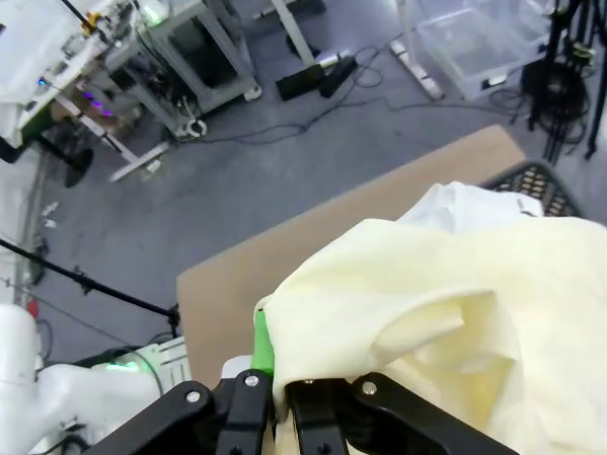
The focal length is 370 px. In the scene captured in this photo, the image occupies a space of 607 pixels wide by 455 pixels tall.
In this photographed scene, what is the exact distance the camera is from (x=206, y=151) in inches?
79.76

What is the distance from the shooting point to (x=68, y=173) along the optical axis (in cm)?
260.7

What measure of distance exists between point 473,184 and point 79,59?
195.8cm

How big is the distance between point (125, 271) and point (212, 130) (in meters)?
0.957

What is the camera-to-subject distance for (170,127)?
2.057 metres

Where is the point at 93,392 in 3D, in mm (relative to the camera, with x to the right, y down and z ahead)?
(-369, 288, 528)

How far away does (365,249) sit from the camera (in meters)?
0.153

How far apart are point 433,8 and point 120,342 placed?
263.9 centimetres

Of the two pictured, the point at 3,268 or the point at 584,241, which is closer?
the point at 584,241

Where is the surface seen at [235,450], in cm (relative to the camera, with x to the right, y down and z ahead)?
(-1.6, 5.3, 7.5)

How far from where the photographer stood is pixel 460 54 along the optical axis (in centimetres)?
167.0

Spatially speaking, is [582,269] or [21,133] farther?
[21,133]

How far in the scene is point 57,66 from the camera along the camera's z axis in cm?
161.0

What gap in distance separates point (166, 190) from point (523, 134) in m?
1.874

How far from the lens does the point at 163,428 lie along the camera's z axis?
80mm

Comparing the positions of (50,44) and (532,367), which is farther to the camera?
(50,44)

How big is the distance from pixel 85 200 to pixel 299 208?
1.711m

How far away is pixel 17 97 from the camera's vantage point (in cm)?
146.3

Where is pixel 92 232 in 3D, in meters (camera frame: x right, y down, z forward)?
(-1.381, 0.024, 2.149)

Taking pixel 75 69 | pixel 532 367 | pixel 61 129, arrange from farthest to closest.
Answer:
1. pixel 61 129
2. pixel 75 69
3. pixel 532 367

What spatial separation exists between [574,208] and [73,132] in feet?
11.966

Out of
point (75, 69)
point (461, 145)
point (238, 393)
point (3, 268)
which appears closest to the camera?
point (238, 393)

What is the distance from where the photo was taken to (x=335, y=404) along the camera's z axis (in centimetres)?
9.5
